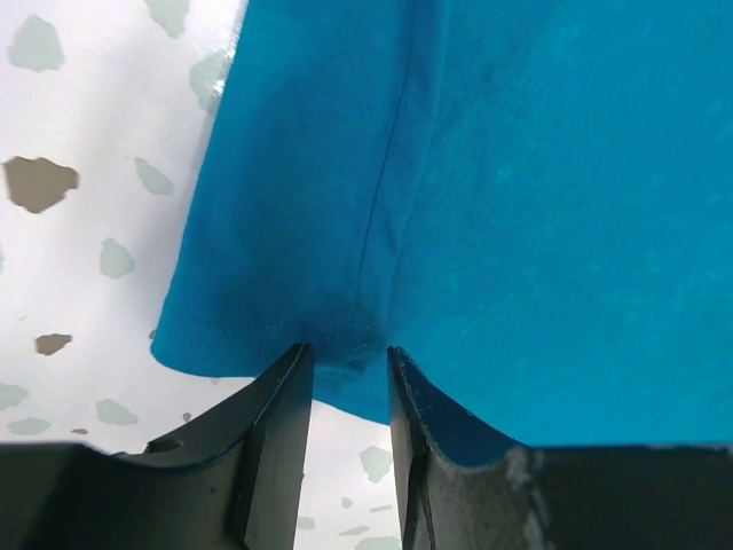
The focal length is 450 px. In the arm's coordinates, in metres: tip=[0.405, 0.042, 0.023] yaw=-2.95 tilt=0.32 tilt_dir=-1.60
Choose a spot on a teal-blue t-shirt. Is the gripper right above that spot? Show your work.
Teal-blue t-shirt: pixel (485, 188)
Where the gripper would land: (348, 339)
Offset right in the image ~ 0.042 m
Offset up in the image ~ 0.052 m
Image right, in the arm's axes = (cos(yaw), sin(yaw)) = (cos(-2.95), sin(-2.95)) = (-0.982, -0.190)
Image up, in the arm's axes = (-sin(yaw), cos(yaw)) = (0.190, -0.982)
Move = offset right * image right + offset up * image up = 0.042 * (-0.982, -0.190) + 0.052 * (0.190, -0.982) = (-0.031, -0.059) m
New position = tip + move = (0.405, 0.042) + (-0.031, -0.059) = (0.374, -0.017) m
Length of the move = sqrt((-0.031)**2 + (-0.059)**2) = 0.067 m
Lined up (within 0.02 m)? 0.067 >= 0.02, so no
